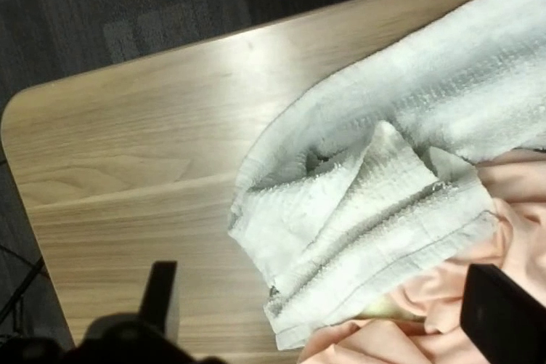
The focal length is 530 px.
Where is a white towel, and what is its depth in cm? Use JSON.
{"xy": [363, 202], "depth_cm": 34.9}
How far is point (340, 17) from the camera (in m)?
0.380
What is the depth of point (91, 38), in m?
1.192
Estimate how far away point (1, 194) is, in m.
1.439
